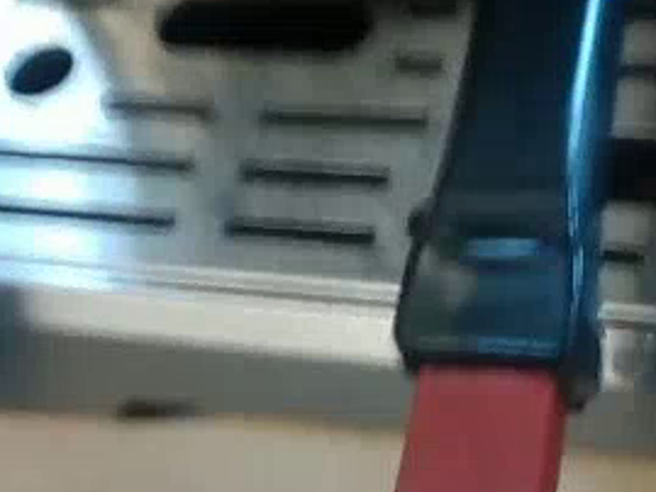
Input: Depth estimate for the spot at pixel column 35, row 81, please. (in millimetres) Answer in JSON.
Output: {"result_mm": 386}
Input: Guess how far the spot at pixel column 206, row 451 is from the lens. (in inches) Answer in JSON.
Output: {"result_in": 15.1}
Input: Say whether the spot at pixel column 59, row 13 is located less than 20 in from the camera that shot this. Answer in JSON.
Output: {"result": true}
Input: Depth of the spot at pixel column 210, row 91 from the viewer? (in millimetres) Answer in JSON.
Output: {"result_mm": 367}
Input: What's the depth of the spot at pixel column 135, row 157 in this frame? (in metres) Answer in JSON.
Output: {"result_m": 0.364}
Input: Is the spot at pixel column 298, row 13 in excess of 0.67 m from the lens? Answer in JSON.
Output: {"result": false}
